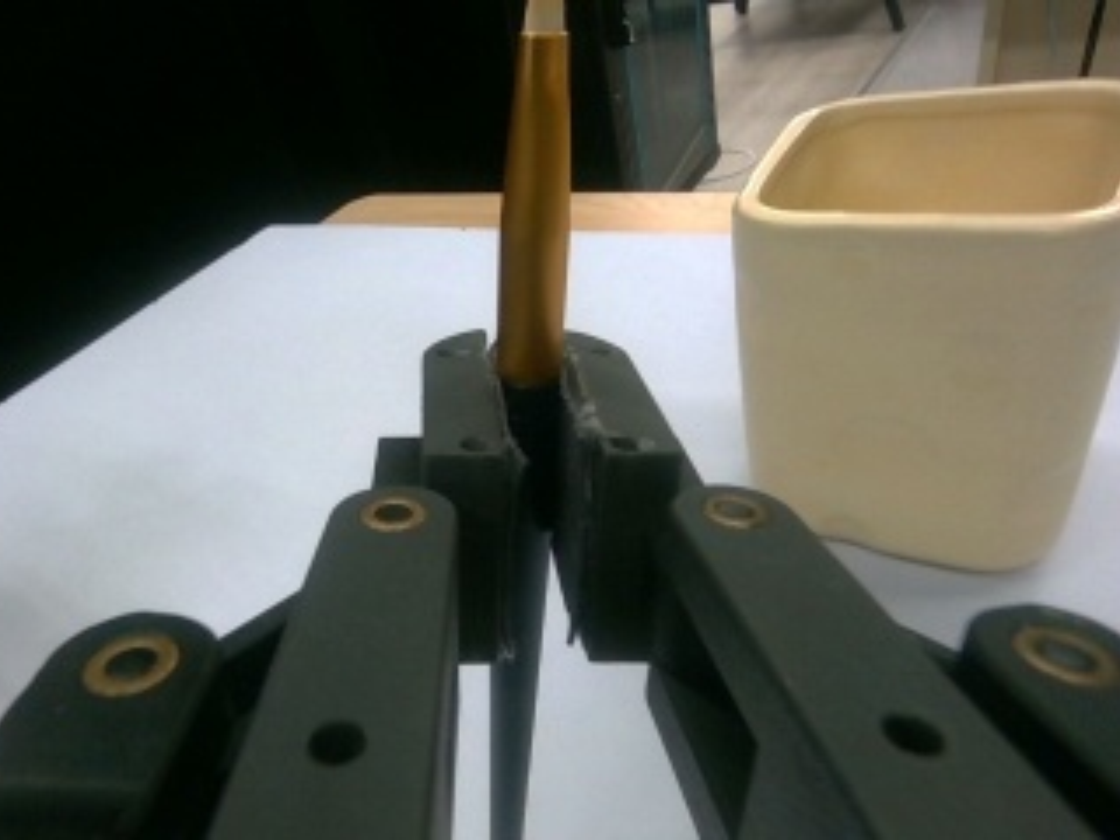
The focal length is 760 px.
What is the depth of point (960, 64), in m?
2.285
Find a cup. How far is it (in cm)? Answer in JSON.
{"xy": [957, 292], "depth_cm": 16.3}
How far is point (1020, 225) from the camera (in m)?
0.152
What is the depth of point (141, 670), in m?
0.061
